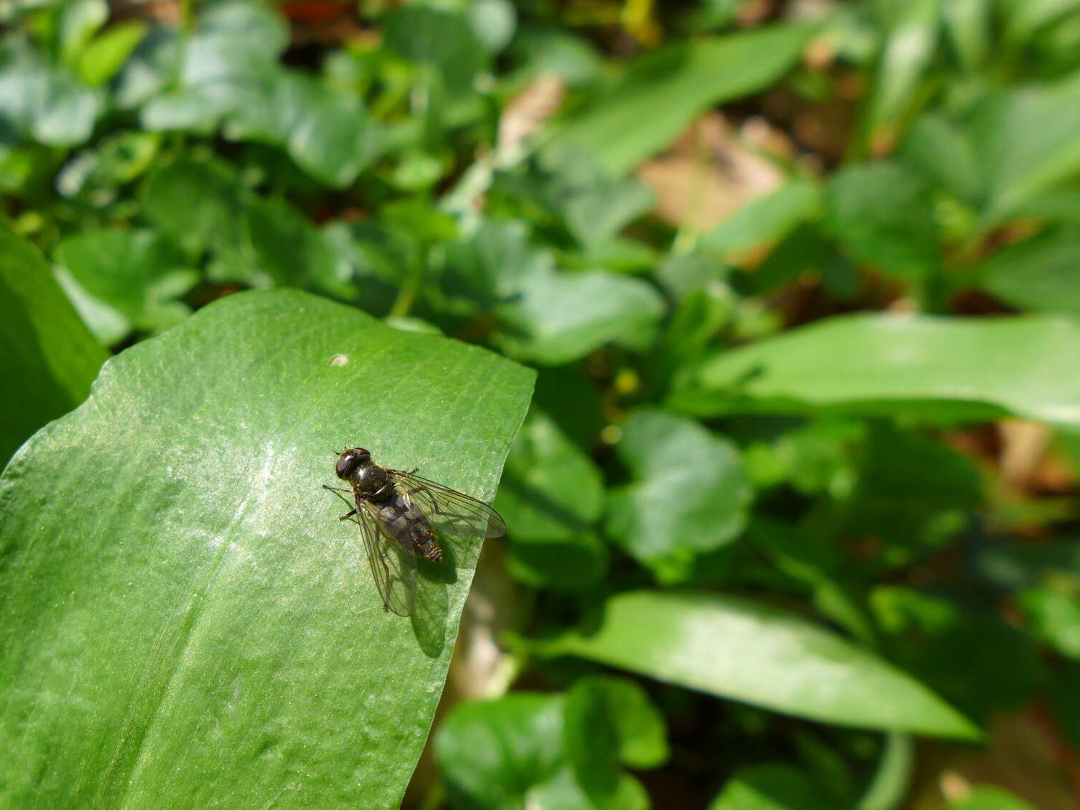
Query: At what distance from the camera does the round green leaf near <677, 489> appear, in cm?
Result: 14.4 cm.
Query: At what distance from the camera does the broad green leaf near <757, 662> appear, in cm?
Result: 13.7 cm.
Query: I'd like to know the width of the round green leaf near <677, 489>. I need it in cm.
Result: 1.8 cm.
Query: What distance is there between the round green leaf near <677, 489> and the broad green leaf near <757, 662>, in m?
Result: 0.023 m.
